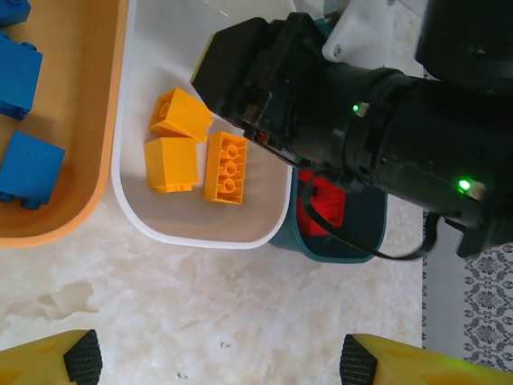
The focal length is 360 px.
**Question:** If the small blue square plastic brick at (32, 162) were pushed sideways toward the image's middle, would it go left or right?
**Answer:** Right.

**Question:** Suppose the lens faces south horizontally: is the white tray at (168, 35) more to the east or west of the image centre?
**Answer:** East.

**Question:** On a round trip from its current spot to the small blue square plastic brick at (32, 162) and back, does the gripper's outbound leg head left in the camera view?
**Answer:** Yes.

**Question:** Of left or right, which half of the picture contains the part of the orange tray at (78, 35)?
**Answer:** Left.

